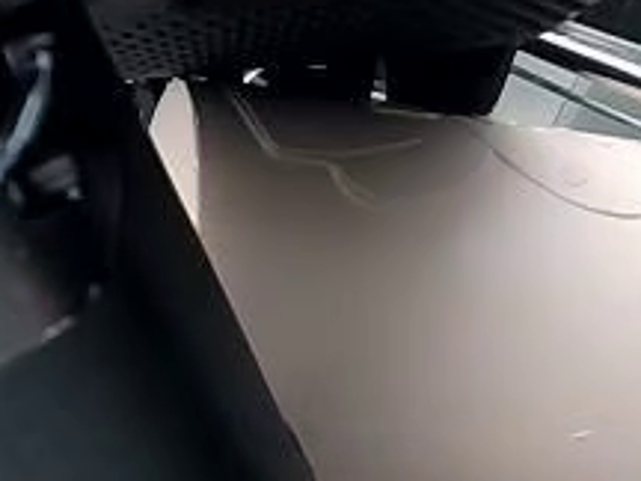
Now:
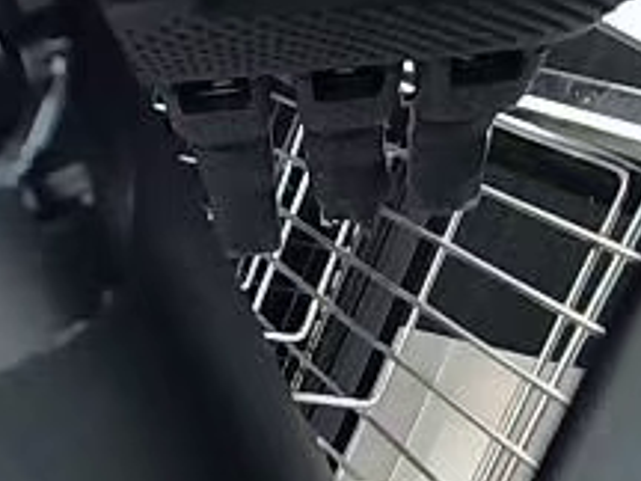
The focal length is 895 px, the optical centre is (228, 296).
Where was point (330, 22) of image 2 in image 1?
on the gripper
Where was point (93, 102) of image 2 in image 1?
on the gripper
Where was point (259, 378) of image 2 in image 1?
on the gripper
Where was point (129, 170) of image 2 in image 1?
on the gripper
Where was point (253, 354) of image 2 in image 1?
on the gripper
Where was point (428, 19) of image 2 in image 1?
on the gripper
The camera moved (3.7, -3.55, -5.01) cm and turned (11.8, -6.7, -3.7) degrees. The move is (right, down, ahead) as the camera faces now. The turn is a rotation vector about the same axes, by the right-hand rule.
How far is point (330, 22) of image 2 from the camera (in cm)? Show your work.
Match in image 1: it moves with the camera, so can't triangulate
Depth by eye ≈ 8.3 cm
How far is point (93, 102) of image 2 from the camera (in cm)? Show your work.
Match in image 1: it moves with the camera, so can't triangulate
Depth by eye ≈ 5.4 cm
